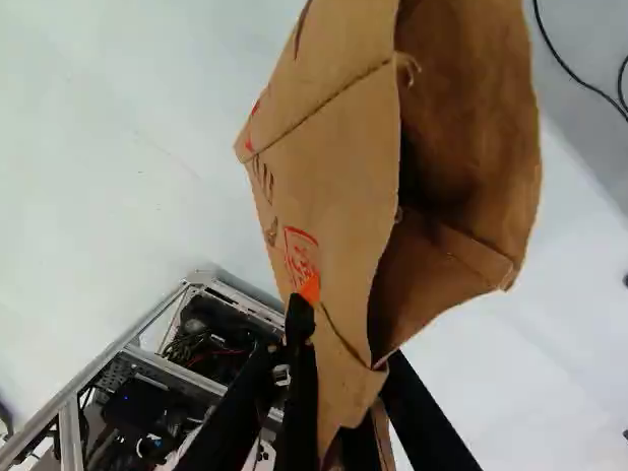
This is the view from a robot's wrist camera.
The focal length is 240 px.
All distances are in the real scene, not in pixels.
From point (598,375) to point (77,458) it is 137 centimetres.
The scene depth at point (82,233) is 72 centimetres.
In terms of distance to the camera, between point (598,375) and point (222,347) the larger belongs to point (598,375).
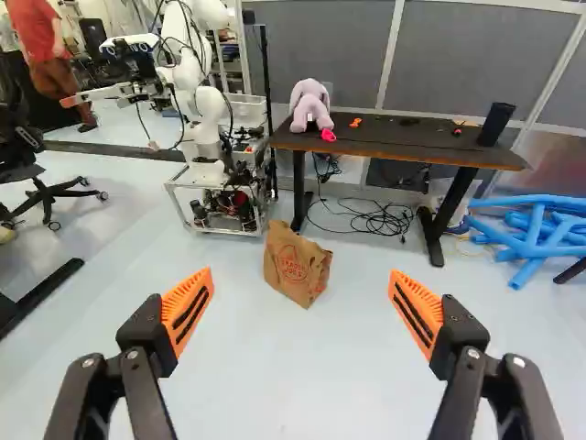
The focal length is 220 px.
From point (236,406) to point (358,198) it is 152 centimetres.
The scene depth at point (401,53) is 120 centimetres.
In terms of distance to the camera, between point (368,126) and point (236,406) the larger belongs to point (368,126).
